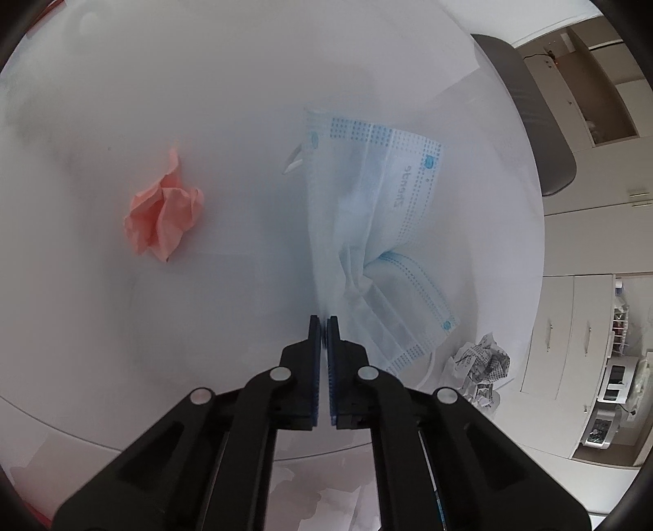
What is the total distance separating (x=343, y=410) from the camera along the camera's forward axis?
6.6 centimetres

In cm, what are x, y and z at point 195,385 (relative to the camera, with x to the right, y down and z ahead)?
(-7.1, 6.8, 11.7)

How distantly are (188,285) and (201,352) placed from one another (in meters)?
0.037

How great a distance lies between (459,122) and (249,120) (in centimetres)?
23.9

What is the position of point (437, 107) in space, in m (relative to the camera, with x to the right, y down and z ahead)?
(0.125, -0.171, 0.211)

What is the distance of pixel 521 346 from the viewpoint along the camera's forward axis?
27.6cm

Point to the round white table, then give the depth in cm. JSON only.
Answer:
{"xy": [204, 306], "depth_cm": 12.3}

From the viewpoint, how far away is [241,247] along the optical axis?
0.132 metres

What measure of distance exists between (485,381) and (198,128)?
0.280 m

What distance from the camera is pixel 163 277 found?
0.114m

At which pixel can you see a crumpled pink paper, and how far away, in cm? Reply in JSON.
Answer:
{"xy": [163, 218], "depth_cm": 10.3}

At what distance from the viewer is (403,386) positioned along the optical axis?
0.069 metres

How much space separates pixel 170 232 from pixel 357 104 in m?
0.163

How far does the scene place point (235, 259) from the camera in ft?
0.428

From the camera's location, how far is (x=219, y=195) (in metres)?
0.128

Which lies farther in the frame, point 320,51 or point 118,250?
point 320,51

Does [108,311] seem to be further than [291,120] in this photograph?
No

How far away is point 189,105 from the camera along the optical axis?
0.388 ft

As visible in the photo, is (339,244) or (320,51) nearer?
(339,244)

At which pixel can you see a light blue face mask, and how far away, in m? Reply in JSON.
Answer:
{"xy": [380, 228], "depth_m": 0.140}
